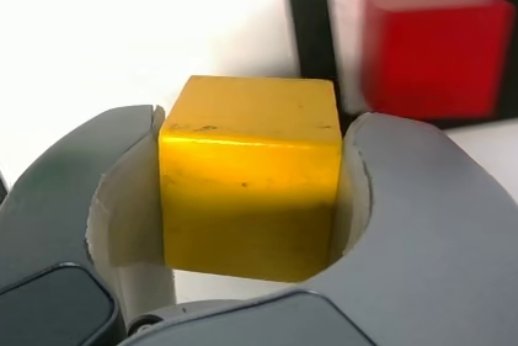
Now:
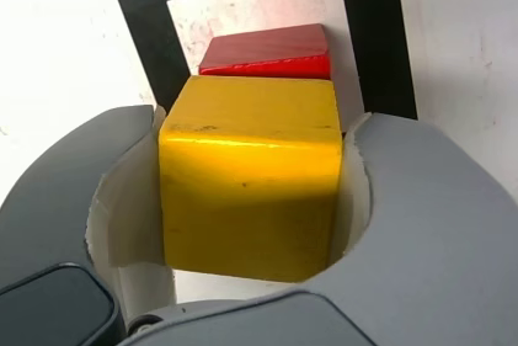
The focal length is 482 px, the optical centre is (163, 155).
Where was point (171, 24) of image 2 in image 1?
out of view
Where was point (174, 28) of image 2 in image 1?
out of view
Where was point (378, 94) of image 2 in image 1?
[504, 54]
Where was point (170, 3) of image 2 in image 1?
out of view
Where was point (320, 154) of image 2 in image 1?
moved
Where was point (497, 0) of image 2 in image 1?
out of view
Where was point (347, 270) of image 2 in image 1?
on the gripper
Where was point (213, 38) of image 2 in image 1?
out of view
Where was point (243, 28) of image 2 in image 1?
out of view
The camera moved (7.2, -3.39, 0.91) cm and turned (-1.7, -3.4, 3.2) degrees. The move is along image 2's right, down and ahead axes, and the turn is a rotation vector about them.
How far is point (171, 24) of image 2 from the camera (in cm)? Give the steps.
In image 1: out of view, so can't triangulate
Depth by eye ≈ 18.6 cm
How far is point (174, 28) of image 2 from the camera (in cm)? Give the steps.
In image 1: out of view, so can't triangulate
Depth by eye ≈ 18.6 cm
